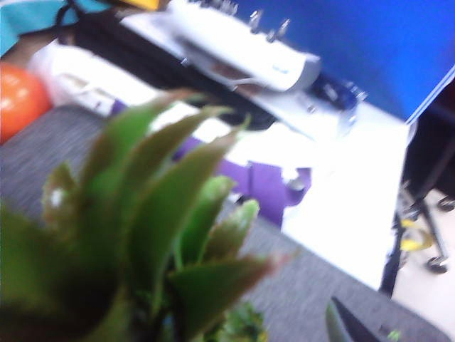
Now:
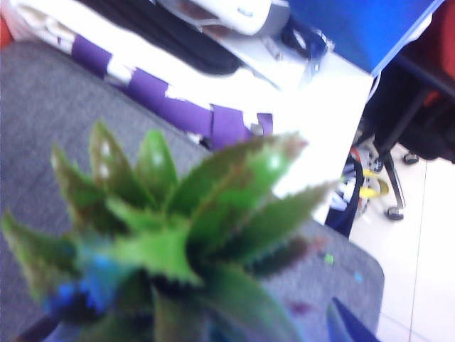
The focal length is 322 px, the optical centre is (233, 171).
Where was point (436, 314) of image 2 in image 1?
out of view
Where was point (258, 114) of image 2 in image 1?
[296, 169]
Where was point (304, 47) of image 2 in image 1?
[335, 98]
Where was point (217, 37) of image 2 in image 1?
[251, 94]
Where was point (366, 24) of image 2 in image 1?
[398, 74]
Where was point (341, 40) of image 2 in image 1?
[373, 90]
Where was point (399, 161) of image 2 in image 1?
[435, 207]
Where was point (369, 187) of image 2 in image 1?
[407, 237]
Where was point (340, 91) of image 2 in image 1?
[377, 141]
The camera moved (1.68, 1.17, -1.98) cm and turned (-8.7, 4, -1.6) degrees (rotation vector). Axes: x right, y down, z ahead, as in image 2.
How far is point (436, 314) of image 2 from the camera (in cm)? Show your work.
Same point in image 1: out of view, so can't triangulate
Estimated depth ≈ 150.5 cm
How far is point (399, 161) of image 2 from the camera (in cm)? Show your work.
Same point in image 1: (435, 207)
Lens distortion: small
Corrected for the turn = (435, 207) rotated by (8.7, -4, 1.6) degrees = (403, 163)
Parallax in x = 403 - 399 = 4 px, too small to triangulate
Estimated depth ≈ 195.9 cm
